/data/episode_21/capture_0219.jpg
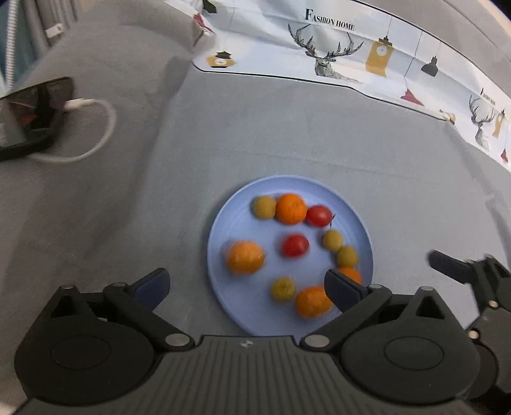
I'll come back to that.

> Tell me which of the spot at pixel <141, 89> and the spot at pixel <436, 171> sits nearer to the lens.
the spot at pixel <141, 89>
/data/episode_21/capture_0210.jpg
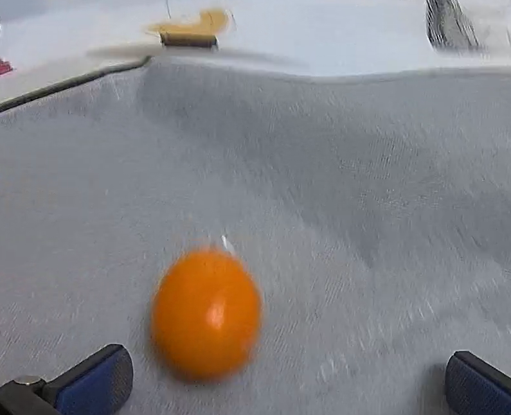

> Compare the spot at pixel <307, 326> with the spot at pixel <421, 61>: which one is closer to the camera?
the spot at pixel <307, 326>
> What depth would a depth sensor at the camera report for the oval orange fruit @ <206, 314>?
roughly 130 millimeters
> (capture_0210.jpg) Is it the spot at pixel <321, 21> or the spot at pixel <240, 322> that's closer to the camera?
the spot at pixel <240, 322>
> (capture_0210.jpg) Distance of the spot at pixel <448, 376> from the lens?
roughly 127 millimeters
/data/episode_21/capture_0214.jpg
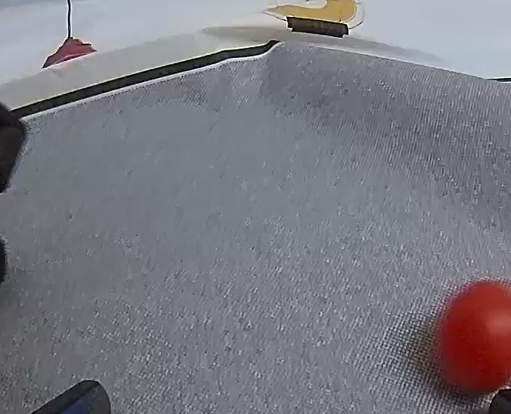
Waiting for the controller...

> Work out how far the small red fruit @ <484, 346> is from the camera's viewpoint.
roughly 132 millimeters
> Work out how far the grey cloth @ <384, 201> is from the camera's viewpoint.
roughly 202 millimeters
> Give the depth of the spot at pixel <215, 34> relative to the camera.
roughly 278 millimeters
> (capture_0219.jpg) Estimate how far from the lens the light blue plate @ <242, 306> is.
roughly 232 millimeters
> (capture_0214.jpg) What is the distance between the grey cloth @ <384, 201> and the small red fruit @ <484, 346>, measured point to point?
roughly 79 millimeters
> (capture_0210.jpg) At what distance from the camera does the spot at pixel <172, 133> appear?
roughly 226 millimeters
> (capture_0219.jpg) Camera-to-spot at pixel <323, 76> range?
roughly 437 millimeters
